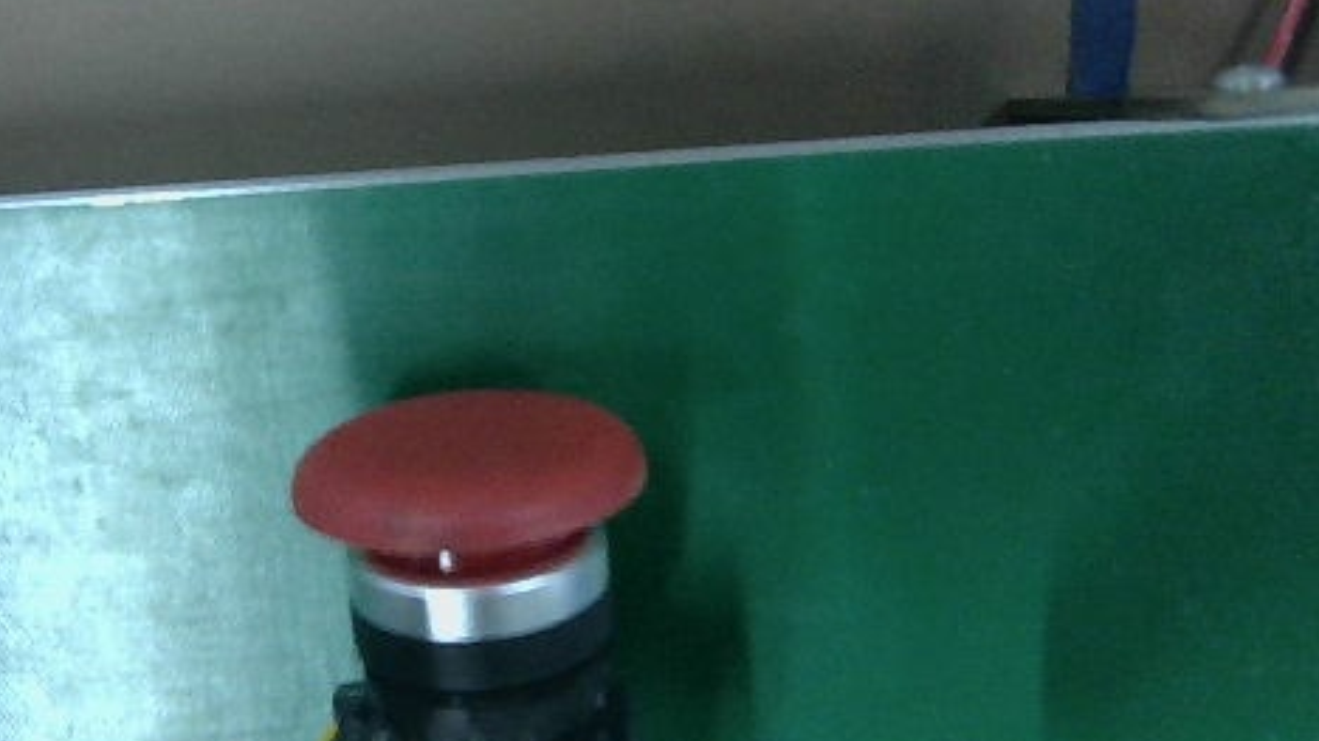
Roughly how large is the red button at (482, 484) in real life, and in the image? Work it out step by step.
Actual span: about 3.9 cm
Edges: (294, 484), (641, 484)
Span in the image = 641 - 294 = 347 px
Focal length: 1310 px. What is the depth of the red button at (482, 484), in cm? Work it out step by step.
Distance from the camera = focal length * actual span / span in the image = 1310 * 3.9 / 347 = 14.7 cm
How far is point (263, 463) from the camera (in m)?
0.170
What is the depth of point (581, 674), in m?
0.148
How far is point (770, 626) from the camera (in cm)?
16.7
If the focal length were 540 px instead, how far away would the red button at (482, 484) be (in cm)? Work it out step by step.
Distance from the camera = focal length * actual span / span in the image = 540 * 3.9 / 347 = 6.1 cm
